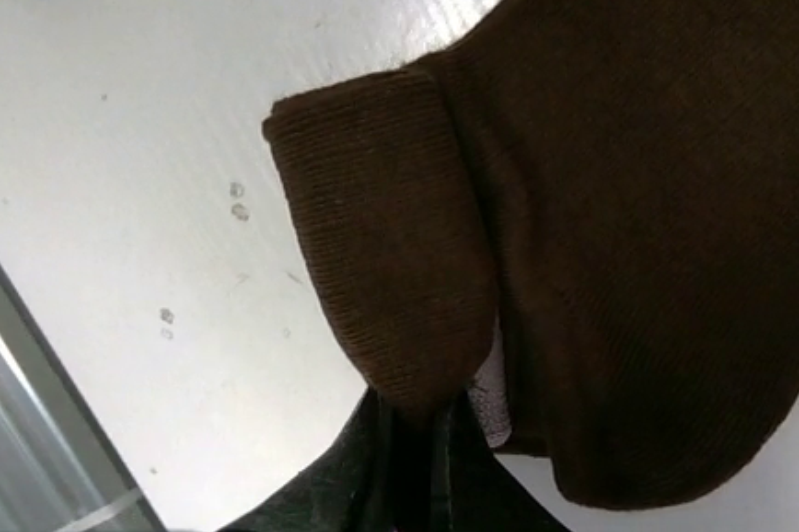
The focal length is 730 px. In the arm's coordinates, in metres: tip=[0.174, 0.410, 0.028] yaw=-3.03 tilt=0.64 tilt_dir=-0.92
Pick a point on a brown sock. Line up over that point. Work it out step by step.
Brown sock: pixel (748, 85)
Going straight down, the gripper lands at: (448, 372)
Error right in the image ≈ 0.055 m
Error up in the image ≈ 0.062 m
Image right, in the arm's axes = (cos(yaw), sin(yaw)) = (cos(-3.03), sin(-3.03)) = (-0.994, -0.111)
Image up, in the arm's axes = (-sin(yaw), cos(yaw)) = (0.111, -0.994)
Move = error right × image right + error up × image up = 0.055 × (-0.994, -0.111) + 0.062 × (0.111, -0.994) = (-0.048, -0.068) m
Goal = tip + move = (0.174, 0.410) + (-0.048, -0.068) = (0.126, 0.342) m
Length of the move = √((-0.048)² + (-0.068)²) = 0.083 m
Lined up to begin with (within 0.02 m)? 0.083 ≥ 0.02, so no
